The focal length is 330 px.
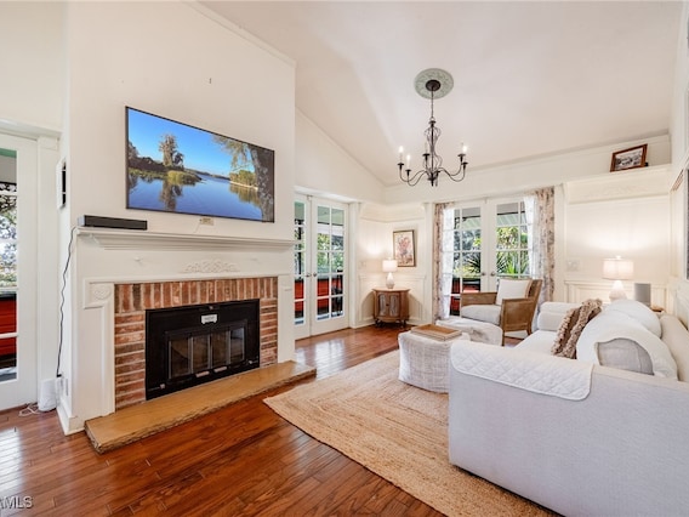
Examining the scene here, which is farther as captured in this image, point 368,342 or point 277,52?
point 368,342

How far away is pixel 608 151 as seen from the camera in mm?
4107

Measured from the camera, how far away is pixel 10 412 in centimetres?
241

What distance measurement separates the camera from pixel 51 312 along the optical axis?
2.59 metres

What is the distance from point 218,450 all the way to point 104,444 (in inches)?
26.7

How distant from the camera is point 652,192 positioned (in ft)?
12.6

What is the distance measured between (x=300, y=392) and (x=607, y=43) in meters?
4.02

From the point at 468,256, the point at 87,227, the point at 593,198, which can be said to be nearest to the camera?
the point at 87,227

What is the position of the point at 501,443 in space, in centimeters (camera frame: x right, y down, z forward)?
(74, 88, 157)

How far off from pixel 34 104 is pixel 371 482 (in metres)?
3.46

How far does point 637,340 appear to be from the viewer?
56.6 inches

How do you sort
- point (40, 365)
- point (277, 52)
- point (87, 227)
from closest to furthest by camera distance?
point (87, 227)
point (40, 365)
point (277, 52)

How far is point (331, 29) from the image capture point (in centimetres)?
305

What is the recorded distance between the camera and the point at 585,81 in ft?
11.0

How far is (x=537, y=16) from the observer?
2.72m

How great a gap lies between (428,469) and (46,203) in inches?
132

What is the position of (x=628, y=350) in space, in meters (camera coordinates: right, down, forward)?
(1.23, 0.40, 1.45)

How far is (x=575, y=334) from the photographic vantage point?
1.99 meters

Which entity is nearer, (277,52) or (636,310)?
(636,310)

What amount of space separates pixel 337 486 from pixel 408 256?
4.48 meters

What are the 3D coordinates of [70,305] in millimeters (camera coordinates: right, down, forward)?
(-1884, 321, 2207)

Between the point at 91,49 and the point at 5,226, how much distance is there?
1487mm

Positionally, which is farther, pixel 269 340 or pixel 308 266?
pixel 308 266
